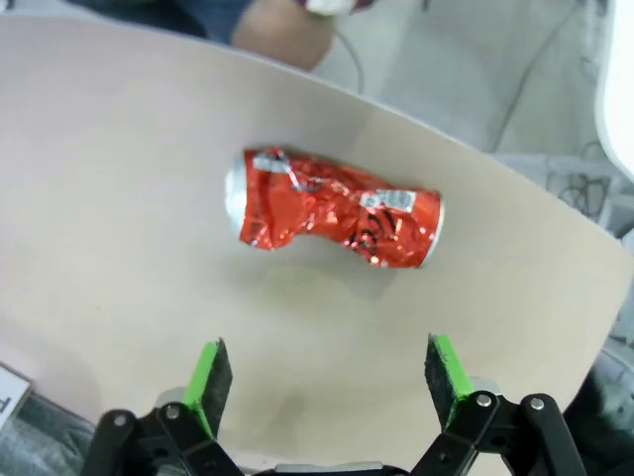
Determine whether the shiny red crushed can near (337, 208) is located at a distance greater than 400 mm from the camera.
no
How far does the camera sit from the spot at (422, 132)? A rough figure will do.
approx. 23 cm
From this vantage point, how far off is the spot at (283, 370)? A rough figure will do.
approx. 26 cm
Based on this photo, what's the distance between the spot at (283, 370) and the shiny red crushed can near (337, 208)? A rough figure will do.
approx. 14 cm
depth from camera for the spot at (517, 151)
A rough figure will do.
approx. 112 cm
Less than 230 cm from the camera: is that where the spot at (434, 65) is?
yes
